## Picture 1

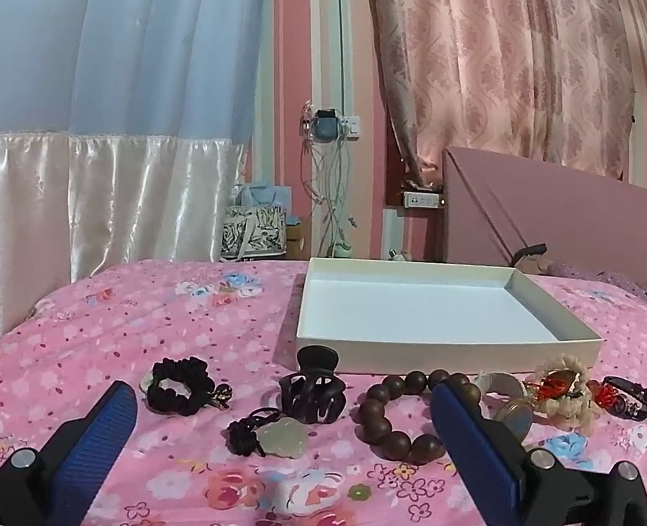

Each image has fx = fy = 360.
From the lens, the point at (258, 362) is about 31.3 cm away.
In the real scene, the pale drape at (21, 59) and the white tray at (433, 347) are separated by 55.0 cm, point to point.
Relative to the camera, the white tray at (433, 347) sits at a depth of 29.1 cm.
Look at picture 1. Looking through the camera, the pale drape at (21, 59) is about 26.0 cm away.
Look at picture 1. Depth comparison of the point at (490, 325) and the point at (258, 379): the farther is the point at (490, 325).
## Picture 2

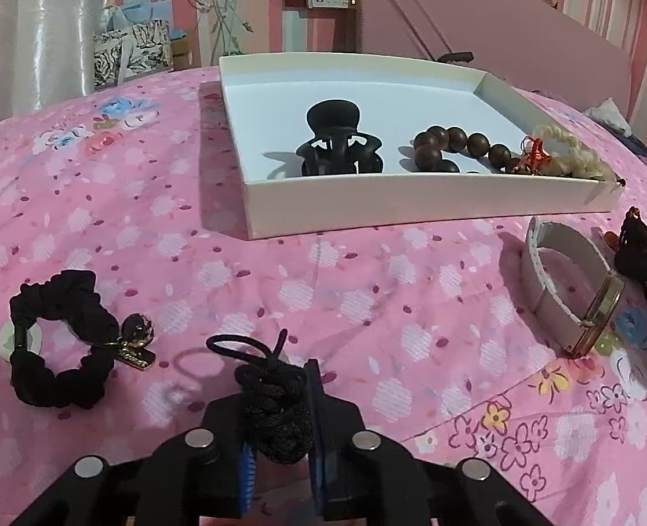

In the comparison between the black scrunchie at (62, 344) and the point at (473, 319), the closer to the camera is the black scrunchie at (62, 344).
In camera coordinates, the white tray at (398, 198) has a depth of 17.8 cm.
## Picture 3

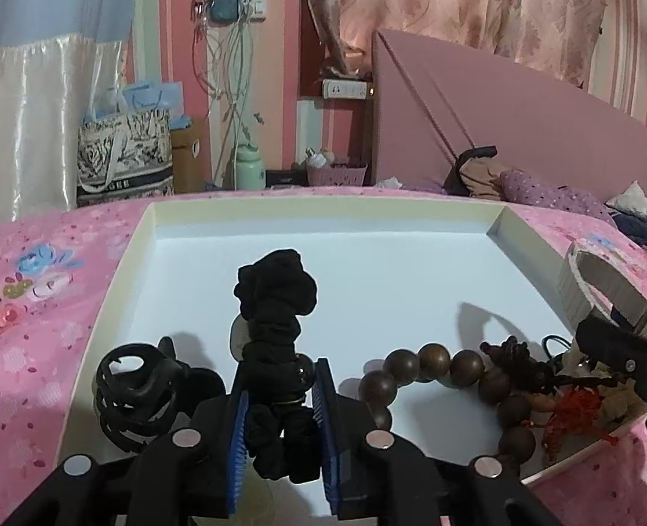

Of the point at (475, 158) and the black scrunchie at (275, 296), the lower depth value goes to the black scrunchie at (275, 296).
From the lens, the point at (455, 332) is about 21.7 cm away.
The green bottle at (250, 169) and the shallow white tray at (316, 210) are 89.2 cm apart.
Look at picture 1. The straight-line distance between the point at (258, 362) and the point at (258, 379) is 2.8 cm.
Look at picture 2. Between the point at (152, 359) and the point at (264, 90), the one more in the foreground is the point at (152, 359).
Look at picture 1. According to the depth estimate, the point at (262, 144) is 136.2 cm from the camera.
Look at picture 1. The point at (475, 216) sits 130.8 cm from the camera.
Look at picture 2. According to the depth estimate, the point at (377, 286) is 16.1 cm from the camera.
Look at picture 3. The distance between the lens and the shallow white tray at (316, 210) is 29.1 cm.
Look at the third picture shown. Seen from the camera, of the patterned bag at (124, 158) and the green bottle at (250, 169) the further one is the green bottle.
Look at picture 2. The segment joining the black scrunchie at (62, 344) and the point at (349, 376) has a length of 12.0 cm.
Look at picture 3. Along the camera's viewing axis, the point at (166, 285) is 22.6 cm out.
